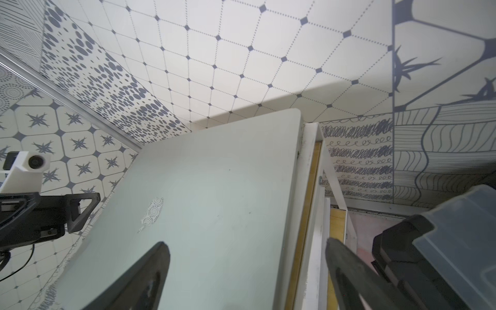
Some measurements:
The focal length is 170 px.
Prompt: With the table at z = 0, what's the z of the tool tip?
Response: ~27 mm

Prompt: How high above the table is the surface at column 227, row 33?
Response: ~59 mm

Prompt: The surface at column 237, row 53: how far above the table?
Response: ~35 mm

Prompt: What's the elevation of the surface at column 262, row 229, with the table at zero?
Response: ~0 mm

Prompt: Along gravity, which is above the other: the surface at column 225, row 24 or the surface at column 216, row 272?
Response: The surface at column 225, row 24

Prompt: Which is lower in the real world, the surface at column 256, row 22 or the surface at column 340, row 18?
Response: The surface at column 340, row 18

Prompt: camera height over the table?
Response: ~116 mm

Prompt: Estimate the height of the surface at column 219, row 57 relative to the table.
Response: ~41 mm

